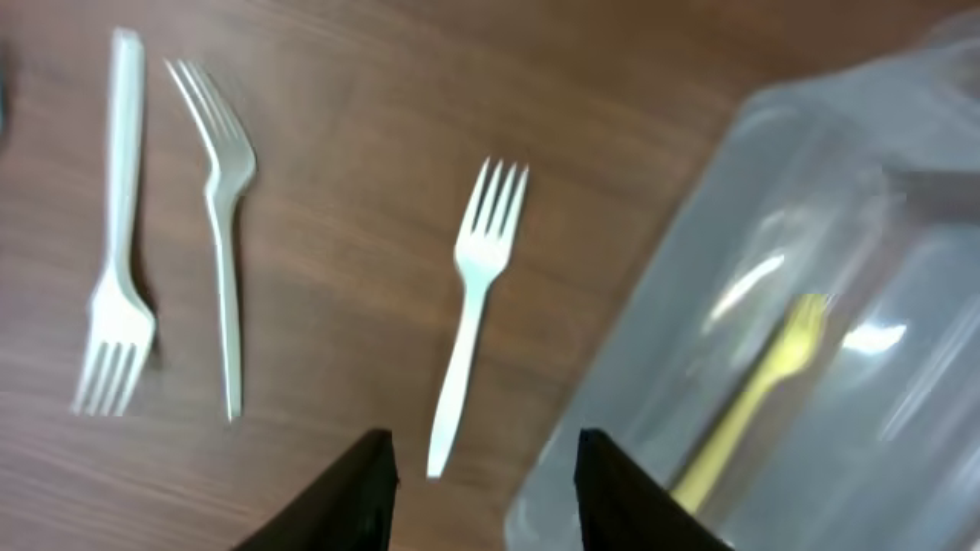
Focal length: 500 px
Query: Which way should the end effector shift to line up with the forks @ (x=117, y=299), left or right?
(A) left (B) right
Result: A
Query: Where does the container @ (x=797, y=306) sit laterally compared with the fingertips?
(A) 17 cm to the right (B) 17 cm to the left
Result: A
Query: Looking at the image, is the yellow fork @ (x=749, y=401) situated on the gripper's left or right?
(A) left (B) right
Result: B
Query: After going 30 cm forward, am I still short of the forks @ (x=117, y=299)?
(A) Yes (B) No
Result: B
